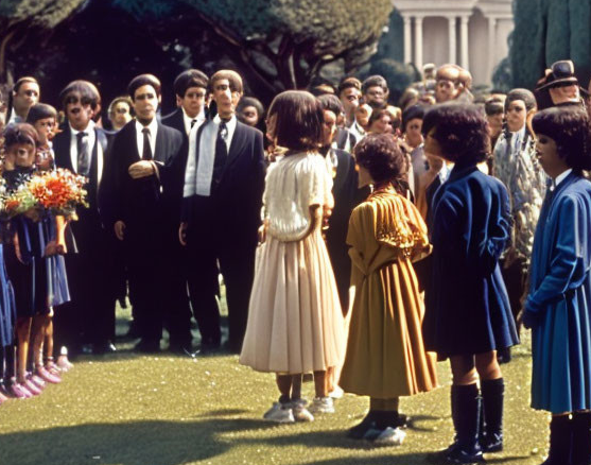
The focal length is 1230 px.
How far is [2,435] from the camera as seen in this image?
811 centimetres

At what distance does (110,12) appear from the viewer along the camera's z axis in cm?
2385

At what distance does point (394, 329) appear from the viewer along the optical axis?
7.61 meters

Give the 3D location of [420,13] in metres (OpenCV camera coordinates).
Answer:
(5.52, -9.66, 54.32)

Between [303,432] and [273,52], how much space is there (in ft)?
57.2

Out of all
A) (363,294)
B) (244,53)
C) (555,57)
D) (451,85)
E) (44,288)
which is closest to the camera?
(363,294)

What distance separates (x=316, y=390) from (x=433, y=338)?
5.72 feet

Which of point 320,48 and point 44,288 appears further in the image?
point 320,48

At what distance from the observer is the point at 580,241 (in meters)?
6.26

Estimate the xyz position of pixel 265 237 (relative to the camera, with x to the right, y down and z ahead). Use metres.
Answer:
(-0.20, 0.03, 8.48)

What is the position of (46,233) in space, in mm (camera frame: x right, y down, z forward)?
(-1945, 4, 9580)

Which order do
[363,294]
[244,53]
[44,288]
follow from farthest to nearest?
[244,53]
[44,288]
[363,294]

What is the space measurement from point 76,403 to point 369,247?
2.77 m

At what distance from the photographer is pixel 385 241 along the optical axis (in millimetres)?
7659

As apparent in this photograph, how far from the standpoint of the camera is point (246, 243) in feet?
37.1

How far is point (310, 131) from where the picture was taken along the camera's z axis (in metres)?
8.21

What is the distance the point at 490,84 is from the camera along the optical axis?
176 feet

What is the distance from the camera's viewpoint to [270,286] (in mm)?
8311

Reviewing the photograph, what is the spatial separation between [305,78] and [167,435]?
1814 cm

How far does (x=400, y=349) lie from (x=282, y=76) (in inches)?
700

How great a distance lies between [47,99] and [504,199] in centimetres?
1766

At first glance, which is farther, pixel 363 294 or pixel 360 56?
pixel 360 56

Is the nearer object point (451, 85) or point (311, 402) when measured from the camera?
point (311, 402)
